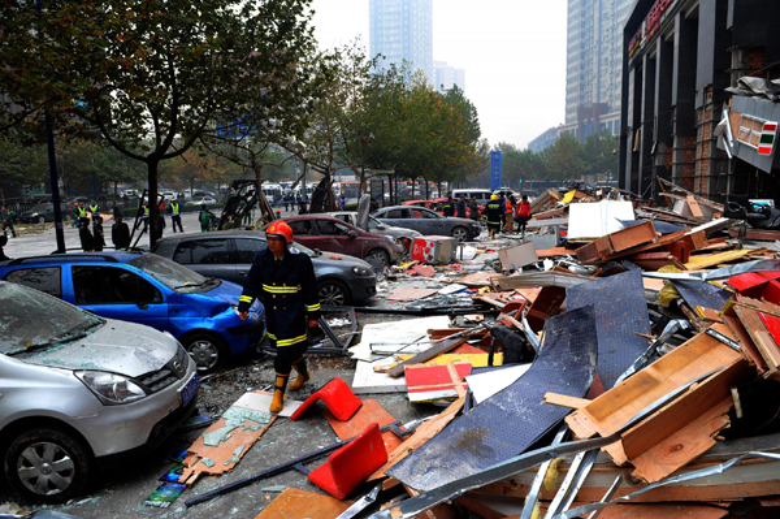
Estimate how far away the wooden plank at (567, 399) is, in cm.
368.8
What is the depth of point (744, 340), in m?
3.480
